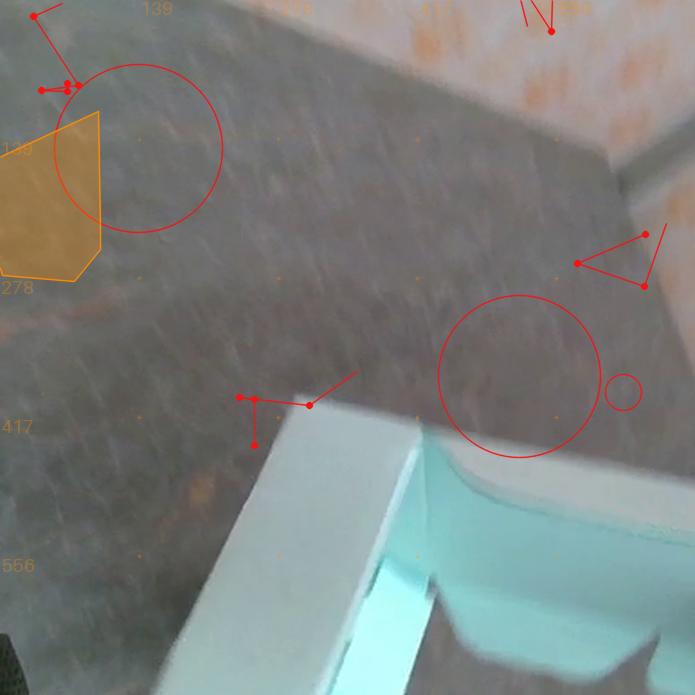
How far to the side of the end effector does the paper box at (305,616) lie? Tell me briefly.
Roughly 1.3 cm to the left.
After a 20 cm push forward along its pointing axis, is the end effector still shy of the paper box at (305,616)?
No
